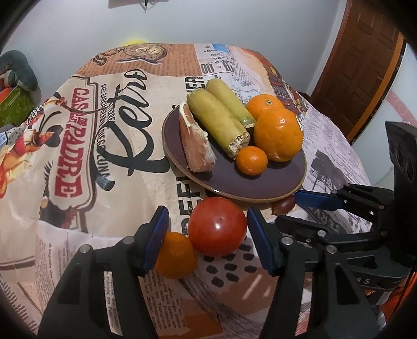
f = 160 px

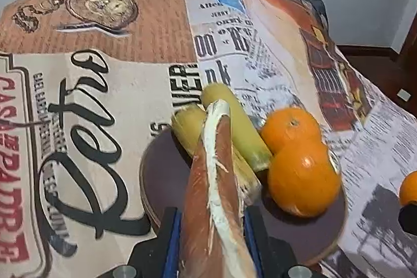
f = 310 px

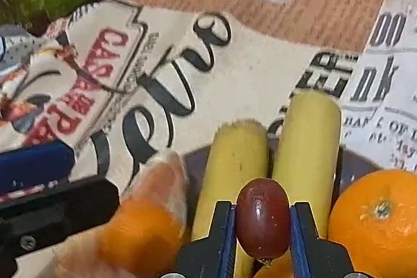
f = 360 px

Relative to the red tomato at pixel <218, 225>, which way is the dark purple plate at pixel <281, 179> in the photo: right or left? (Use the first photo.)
Right.

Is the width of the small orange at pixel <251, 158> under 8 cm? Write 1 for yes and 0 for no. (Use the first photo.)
1

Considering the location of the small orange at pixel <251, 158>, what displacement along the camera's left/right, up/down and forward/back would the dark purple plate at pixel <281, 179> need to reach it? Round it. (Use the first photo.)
Left by 4 cm, up by 2 cm, back by 2 cm.

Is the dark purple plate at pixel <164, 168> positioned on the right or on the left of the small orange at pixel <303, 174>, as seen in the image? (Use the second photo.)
Left.

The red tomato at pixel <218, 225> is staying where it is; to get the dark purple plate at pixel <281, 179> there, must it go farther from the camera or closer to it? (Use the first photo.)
Closer.

